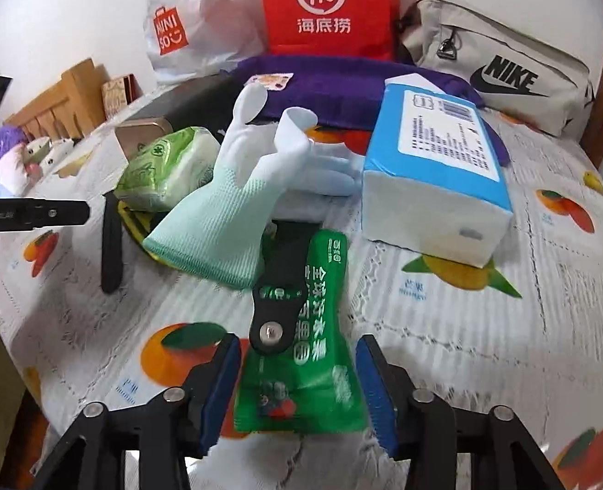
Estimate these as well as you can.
The distance between the lens and pixel (499, 357) is 119 mm.
From pixel (503, 274) to pixel (499, 357) it is 62 mm.
The camera depth at pixel (173, 427) is 57 mm.
